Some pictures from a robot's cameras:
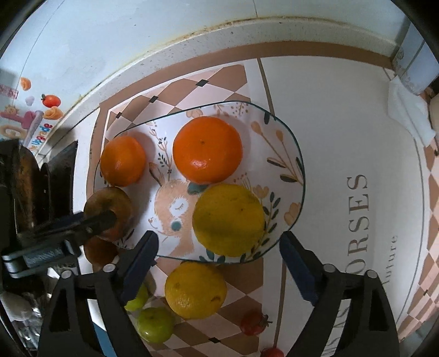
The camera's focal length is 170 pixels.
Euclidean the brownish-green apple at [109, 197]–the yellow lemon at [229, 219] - 13 centimetres
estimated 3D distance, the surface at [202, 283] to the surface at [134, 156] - 15 centimetres
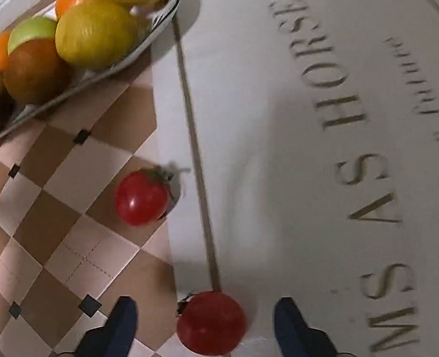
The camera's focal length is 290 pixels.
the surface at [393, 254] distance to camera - 13 centimetres
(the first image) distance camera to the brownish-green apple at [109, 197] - 16 centimetres
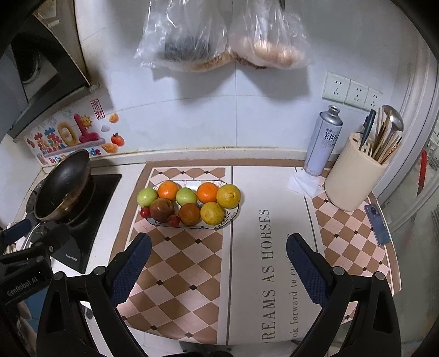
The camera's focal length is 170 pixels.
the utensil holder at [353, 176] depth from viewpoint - 35 centimetres
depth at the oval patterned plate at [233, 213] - 43 centimetres
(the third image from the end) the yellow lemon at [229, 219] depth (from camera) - 11 centimetres
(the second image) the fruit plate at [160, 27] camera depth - 18 centimetres
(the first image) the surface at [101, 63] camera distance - 18 centimetres
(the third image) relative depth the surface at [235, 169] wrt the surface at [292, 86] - 18 centimetres
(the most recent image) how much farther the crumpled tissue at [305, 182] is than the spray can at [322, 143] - 7 centimetres
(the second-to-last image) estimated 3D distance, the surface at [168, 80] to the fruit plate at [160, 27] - 4 centimetres
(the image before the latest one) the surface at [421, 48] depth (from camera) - 16 centimetres
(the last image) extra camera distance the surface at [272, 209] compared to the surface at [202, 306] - 15 centimetres
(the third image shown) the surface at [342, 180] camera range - 39 centimetres
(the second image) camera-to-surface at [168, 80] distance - 19 centimetres
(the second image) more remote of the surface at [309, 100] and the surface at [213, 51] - The surface at [213, 51]
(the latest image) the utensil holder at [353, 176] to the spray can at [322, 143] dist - 14 centimetres
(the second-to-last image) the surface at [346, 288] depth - 13 centimetres
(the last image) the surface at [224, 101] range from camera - 44 centimetres
